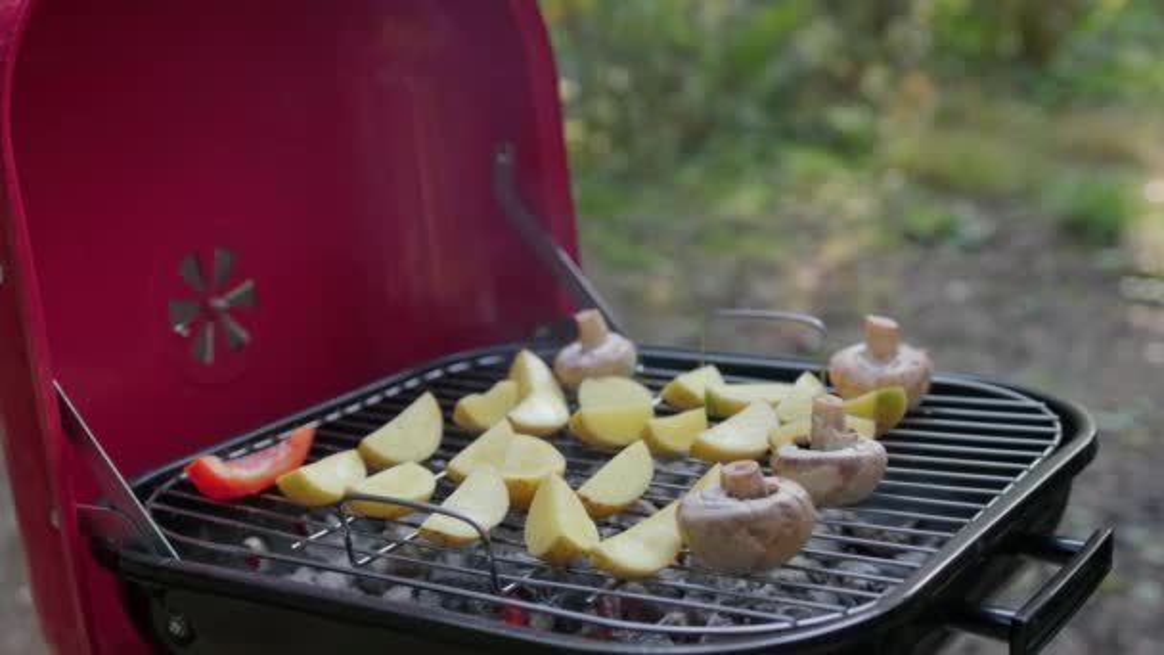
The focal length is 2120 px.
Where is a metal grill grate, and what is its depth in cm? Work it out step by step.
Location: (582, 596)
Edge pixels: (169, 535), (1057, 443)
Apparent span = √((1057 − 169)² + (535 − 443)²) = 893 px
Real span ≈ 37.0 cm
Depth = focal length × real span / apparent span = 2120 × 37.0 / 893 = 87.8 cm
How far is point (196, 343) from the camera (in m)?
1.030
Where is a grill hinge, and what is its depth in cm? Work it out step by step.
Location: (115, 493)
Edge pixels: (54, 382), (152, 554)
Apparent span = √((152 − 54)² + (554 − 382)²) = 198 px
Real span ≈ 8.2 cm
Depth = focal length × real span / apparent span = 2120 × 8.2 / 198 = 87.8 cm
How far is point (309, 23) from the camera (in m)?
1.067
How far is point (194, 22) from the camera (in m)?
1.014
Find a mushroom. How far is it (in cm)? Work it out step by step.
Location: (747, 519)
Edge pixels: (680, 525), (814, 514)
Apparent span = √((814 − 680)² + (525 − 514)²) = 134 px
Real span ≈ 5.1 cm
Depth = focal length × real span / apparent span = 2120 × 5.1 / 134 = 80.7 cm
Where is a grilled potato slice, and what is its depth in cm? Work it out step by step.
Location: (646, 541)
Edge pixels: (607, 571), (720, 466)
Apparent span = √((720 − 607)² + (571 − 466)²) = 154 px
Real span ≈ 6.0 cm
Depth = focal length × real span / apparent span = 2120 × 6.0 / 154 = 82.6 cm
